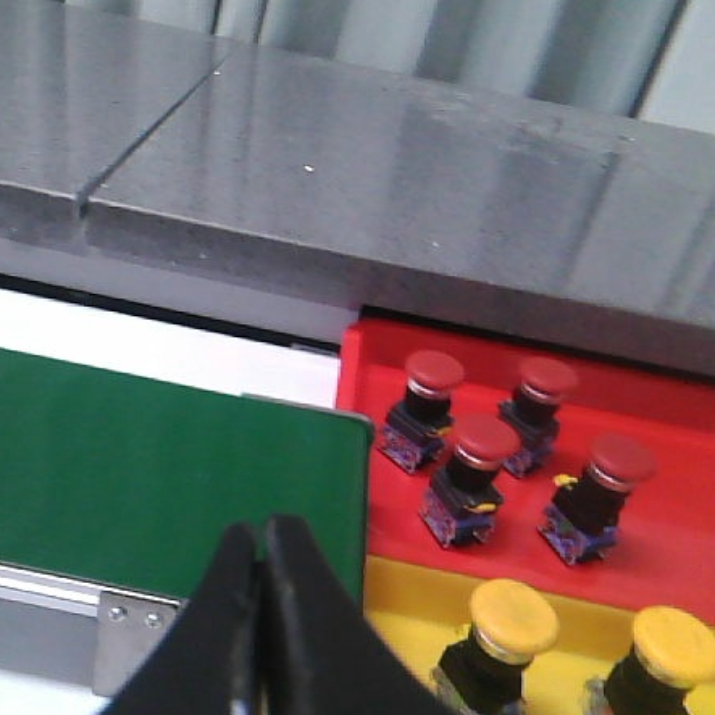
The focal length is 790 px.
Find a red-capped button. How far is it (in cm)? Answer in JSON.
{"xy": [433, 368], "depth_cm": 49.3}
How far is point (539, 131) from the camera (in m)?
0.95
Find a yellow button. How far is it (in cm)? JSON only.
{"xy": [677, 649], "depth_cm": 34.0}
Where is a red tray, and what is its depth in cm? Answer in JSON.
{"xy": [699, 530], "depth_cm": 51.7}
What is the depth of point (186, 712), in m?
0.07
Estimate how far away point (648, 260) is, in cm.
64.9
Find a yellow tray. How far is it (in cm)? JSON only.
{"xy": [415, 606], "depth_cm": 42.3}
